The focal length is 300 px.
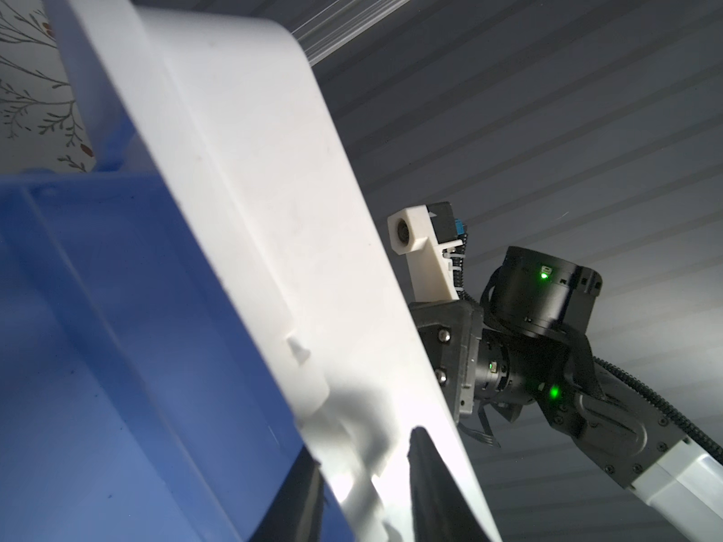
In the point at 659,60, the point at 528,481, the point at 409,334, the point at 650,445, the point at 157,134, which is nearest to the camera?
the point at 157,134

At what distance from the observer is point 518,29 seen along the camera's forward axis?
41.7 cm

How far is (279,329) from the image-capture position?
0.077 m

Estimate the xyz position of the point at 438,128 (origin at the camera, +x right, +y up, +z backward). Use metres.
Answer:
(0.118, 0.204, -0.464)

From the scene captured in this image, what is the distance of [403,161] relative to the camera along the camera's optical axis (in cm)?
48.7

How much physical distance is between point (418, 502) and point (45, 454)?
0.157 m

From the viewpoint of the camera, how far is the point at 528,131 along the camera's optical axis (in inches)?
17.07

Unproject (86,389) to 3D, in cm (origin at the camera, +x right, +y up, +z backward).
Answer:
(-12.9, -5.2, -14.6)

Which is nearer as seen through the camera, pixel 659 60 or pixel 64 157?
pixel 64 157

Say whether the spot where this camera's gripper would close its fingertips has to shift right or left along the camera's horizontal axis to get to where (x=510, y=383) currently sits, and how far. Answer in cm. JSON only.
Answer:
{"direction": "right", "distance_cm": 11.9}

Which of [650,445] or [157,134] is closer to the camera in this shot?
[157,134]

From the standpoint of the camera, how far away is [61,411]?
0.449 feet

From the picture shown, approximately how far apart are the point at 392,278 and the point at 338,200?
0.103 ft

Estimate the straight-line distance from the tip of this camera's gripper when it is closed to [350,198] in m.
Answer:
0.074

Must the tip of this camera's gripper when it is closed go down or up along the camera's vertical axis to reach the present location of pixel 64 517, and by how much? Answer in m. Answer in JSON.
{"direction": "down", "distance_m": 0.046}

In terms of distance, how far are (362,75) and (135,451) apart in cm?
50.7

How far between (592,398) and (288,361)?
25.1cm

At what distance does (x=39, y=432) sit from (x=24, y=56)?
260 mm

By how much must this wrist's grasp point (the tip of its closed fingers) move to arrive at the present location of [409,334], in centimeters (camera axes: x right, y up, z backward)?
(1.6, 2.9, -1.6)

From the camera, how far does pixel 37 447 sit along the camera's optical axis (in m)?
0.128

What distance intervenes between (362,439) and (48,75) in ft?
1.120

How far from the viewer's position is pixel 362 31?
1.538ft

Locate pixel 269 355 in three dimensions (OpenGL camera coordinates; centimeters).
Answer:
(-2.2, -1.9, -7.4)

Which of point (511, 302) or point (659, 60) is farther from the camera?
point (659, 60)

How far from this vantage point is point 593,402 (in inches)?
8.75

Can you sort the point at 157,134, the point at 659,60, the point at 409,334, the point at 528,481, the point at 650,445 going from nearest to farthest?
the point at 157,134 → the point at 409,334 → the point at 650,445 → the point at 659,60 → the point at 528,481

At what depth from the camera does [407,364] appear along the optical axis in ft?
0.352
